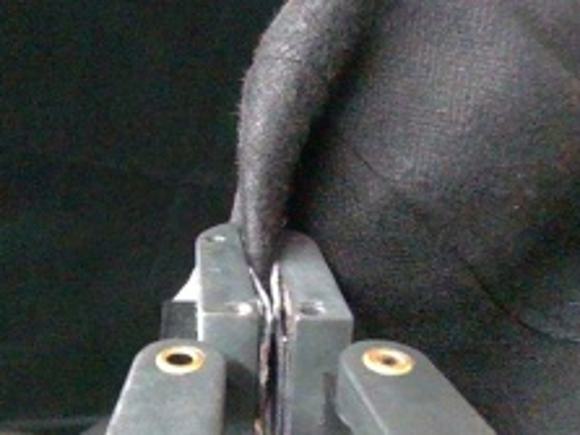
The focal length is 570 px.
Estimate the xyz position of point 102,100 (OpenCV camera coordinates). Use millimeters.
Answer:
(-405, -254, 1182)

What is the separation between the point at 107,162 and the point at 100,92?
0.16 m

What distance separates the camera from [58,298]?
1.26m

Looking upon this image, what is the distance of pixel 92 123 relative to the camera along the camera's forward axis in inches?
46.63

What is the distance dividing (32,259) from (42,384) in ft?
1.12

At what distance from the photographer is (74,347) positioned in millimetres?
1328

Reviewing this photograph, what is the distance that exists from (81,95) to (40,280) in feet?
1.41

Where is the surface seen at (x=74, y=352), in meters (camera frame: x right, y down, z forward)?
(-0.536, 0.337, 1.331)

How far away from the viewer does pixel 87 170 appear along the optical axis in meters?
1.21

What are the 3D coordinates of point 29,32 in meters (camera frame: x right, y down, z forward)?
(-0.511, -0.366, 1.057)

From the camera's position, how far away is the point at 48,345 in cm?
128.4

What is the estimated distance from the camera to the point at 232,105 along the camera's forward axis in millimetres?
1367

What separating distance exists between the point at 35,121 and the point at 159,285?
516 mm

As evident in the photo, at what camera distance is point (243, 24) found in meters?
1.31

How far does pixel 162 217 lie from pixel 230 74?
0.38m

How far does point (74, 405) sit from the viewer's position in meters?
1.38

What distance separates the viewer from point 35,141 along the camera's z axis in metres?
1.12

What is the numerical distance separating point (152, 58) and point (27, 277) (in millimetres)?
564
